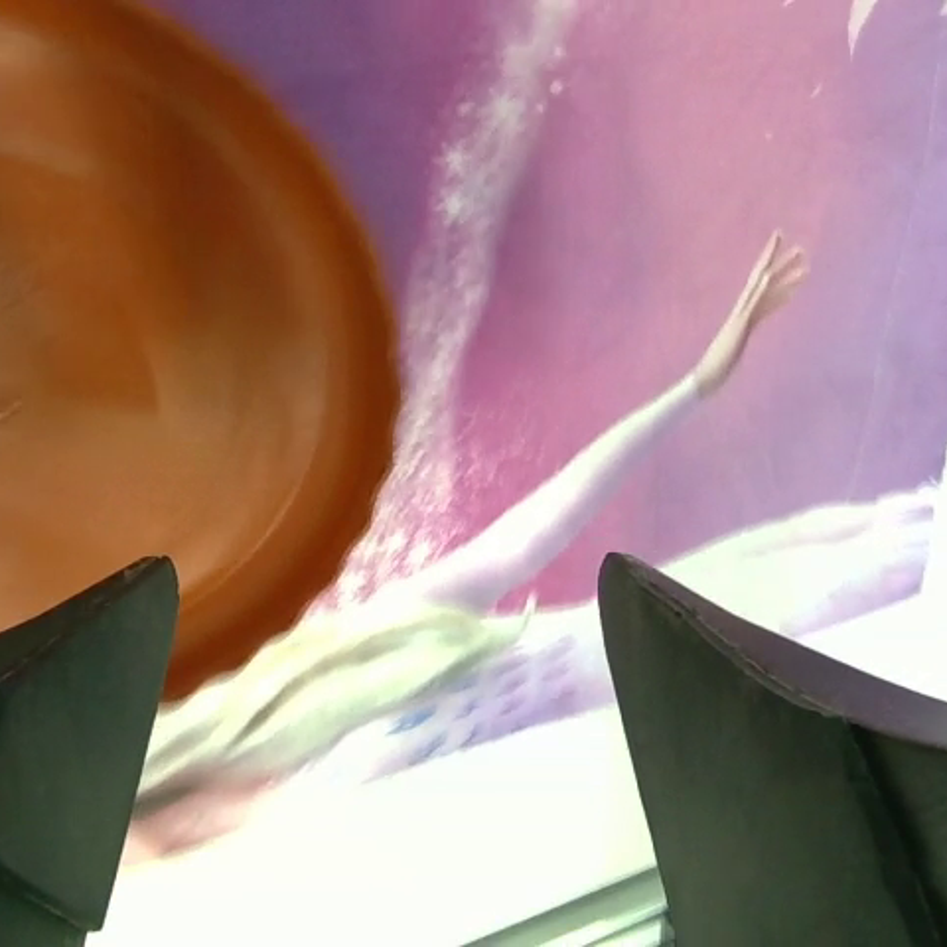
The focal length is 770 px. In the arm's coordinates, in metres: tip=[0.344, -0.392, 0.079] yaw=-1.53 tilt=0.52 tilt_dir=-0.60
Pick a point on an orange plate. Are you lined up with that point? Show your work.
Orange plate: at (64, 314)
Where the gripper would land: (323, 470)
Error right in the picture ≈ -0.052 m
Error up in the picture ≈ 0.043 m
Picture right, in the arm's axes = (cos(yaw), sin(yaw)) = (cos(-1.53), sin(-1.53)) = (0.041, -0.999)
Picture up, in the arm's axes = (-sin(yaw), cos(yaw)) = (0.999, 0.041)
Move = error right × picture right + error up × picture up = -0.052 × (0.041, -0.999) + 0.043 × (0.999, 0.041) = (0.041, 0.054) m
Target = tip + move = (0.344, -0.392) + (0.041, 0.054) = (0.385, -0.338) m
Distance to move = √(0.041² + 0.054²) = 0.068 m
Lined up (within 0.02 m)? 0.068 ≥ 0.02, so no
